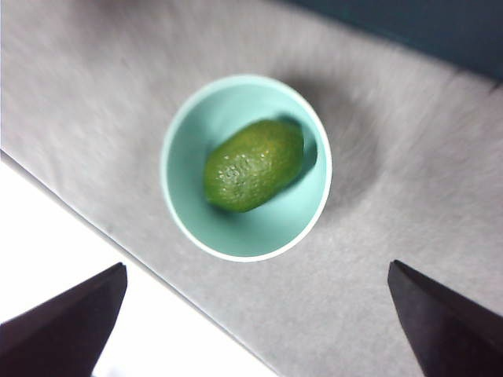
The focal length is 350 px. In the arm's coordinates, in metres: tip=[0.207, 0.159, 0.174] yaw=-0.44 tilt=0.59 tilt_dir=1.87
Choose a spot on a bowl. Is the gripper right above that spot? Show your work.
Bowl: at (169, 156)
Where the gripper would land: (342, 237)
Offset right in the image ≈ -0.118 m
Offset up in the image ≈ 0.060 m
Image right, in the arm's axes = (cos(yaw), sin(yaw)) = (cos(-0.44), sin(-0.44)) = (0.905, -0.426)
Image up, in the arm's axes = (-sin(yaw), cos(yaw)) = (0.426, 0.905)
Move = offset right * image right + offset up * image up = -0.118 * (0.905, -0.426) + 0.060 * (0.426, 0.905) = (-0.081, 0.105) m
Goal = tip + move = (0.207, 0.159) + (-0.081, 0.105) = (0.126, 0.264) m
Length of the move = sqrt((-0.081)^2 + 0.105^2) = 0.133 m
Lined up (within 0.02 m)? 0.133 >= 0.02, so no
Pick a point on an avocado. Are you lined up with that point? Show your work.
Avocado: at (254, 164)
Where the gripper would land: (342, 237)
Offset right in the image ≈ -0.049 m
Offset up in the image ≈ 0.051 m
Image right, in the arm's axes = (cos(yaw), sin(yaw)) = (cos(-0.44), sin(-0.44)) = (0.905, -0.426)
Image up, in the arm's axes = (-sin(yaw), cos(yaw)) = (0.426, 0.905)
Move = offset right * image right + offset up * image up = -0.049 * (0.905, -0.426) + 0.051 * (0.426, 0.905) = (-0.023, 0.067) m
Goal = tip + move = (0.207, 0.159) + (-0.023, 0.067) = (0.184, 0.226) m
Length of the move = sqrt((-0.023)^2 + 0.067^2) = 0.071 m
Lined up (within 0.02 m)? 0.071 >= 0.02, so no
